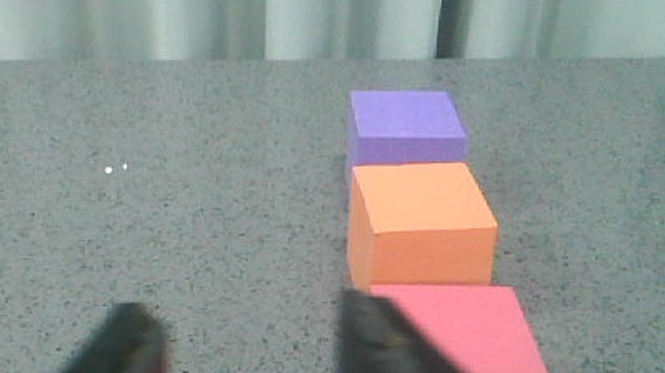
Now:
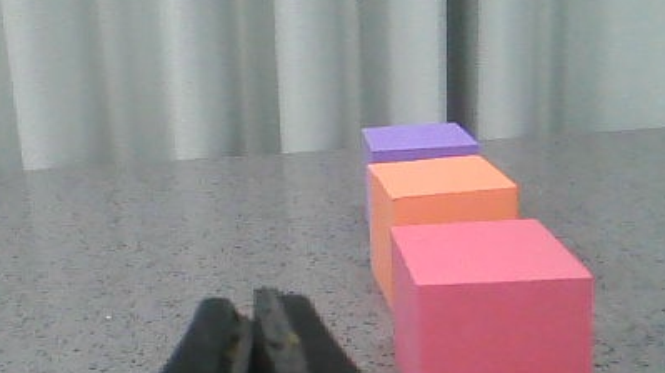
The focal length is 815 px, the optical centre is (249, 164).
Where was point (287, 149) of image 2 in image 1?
[271, 52]
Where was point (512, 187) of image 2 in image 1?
[492, 225]
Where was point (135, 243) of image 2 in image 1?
[115, 193]
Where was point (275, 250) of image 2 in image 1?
[254, 217]
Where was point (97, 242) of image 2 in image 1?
[76, 186]
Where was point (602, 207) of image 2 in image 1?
[577, 180]
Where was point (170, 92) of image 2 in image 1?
out of view
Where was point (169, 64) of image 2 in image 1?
out of view
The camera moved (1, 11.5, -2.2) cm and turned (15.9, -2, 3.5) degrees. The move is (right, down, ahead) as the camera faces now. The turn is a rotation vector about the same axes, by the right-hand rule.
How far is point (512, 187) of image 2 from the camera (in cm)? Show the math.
Match in image 1: (492, 225)
Lens distortion: small
With the camera's turn undone = (492, 225) rotated by (-15.9, 2, -3.5) degrees = (550, 448)
Shift in y = 448 - 187 = 261 px
Pixels from centre = 448 - 164 = 284 px
Depth = (focal length * move down - pixels from centre * move ahead) / shift = (815 * 11.5 - 284 * (-2.2)) / 261 = (9372.5 - (-624.8)) / 261 = 9997.3 / 261 = 38.3 cm
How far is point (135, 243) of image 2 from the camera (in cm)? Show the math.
Match in image 1: (115, 193)
Lens distortion: small
With the camera's turn undone = (115, 193) rotated by (-15.9, 2, -3.5) degrees = (147, 435)
Shift in y = 435 - 243 = 192 px
Pixels from centre = 435 - 164 = 271 px
Depth = (focal length * move down - pixels from centre * move ahead) / shift = (815 * 11.5 - 271 * (-2.2)) / 192 = (9372.5 - (-596.2)) / 192 = 9968.7 / 192 = 51.9 cm
